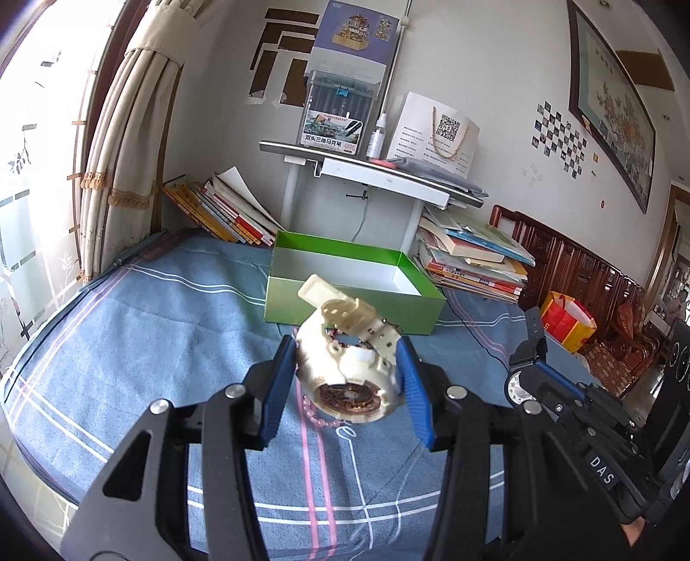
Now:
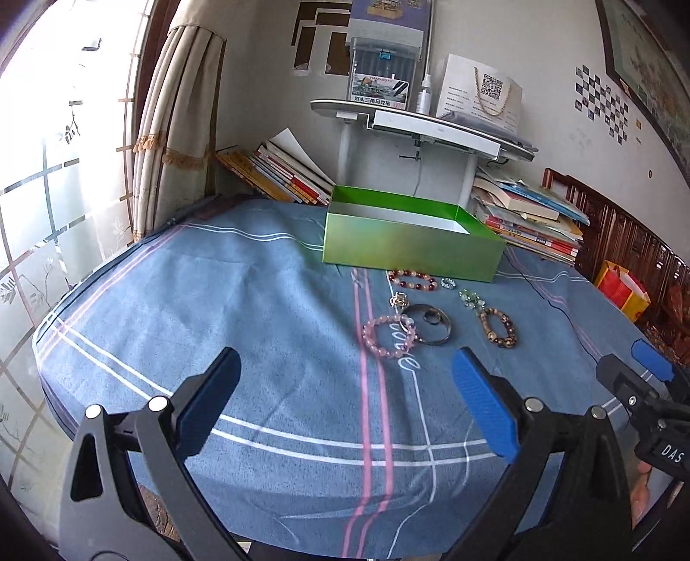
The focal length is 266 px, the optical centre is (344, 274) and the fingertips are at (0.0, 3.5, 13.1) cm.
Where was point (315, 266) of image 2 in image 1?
[257, 327]
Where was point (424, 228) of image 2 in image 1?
[363, 291]
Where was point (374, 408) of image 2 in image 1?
[316, 476]
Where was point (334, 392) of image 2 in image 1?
[280, 463]
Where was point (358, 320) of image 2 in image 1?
[298, 389]
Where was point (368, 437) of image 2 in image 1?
[312, 501]
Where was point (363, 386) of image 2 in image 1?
[305, 456]
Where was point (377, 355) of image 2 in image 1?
[317, 426]
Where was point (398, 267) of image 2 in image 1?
[337, 326]
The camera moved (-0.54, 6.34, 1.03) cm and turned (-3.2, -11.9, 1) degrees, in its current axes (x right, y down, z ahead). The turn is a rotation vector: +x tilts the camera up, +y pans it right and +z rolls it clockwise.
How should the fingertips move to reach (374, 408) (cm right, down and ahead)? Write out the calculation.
Match in image 1: (316, 476)
Lens distortion: too large to triangulate
Depth by eye: about 17.8 cm
Right of the camera: about 2.2 cm
Down from the camera: about 9.9 cm
Offset = (right, down, depth) - fingertips = (2.2, 9.9, 17.8) - (0.0, 3.5, 13.1) = (2.2, 6.4, 4.7) cm
Between the fingers? no
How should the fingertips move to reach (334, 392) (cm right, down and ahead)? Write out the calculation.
Match in image 1: (280, 463)
Lens distortion: too large to triangulate
Depth by eye: about 18.7 cm
Right of the camera: about -0.8 cm
Down from the camera: about 8.9 cm
Offset = (right, down, depth) - fingertips = (-0.8, 8.9, 18.7) - (0.0, 3.5, 13.1) = (-0.8, 5.4, 5.6) cm
Between the fingers? no
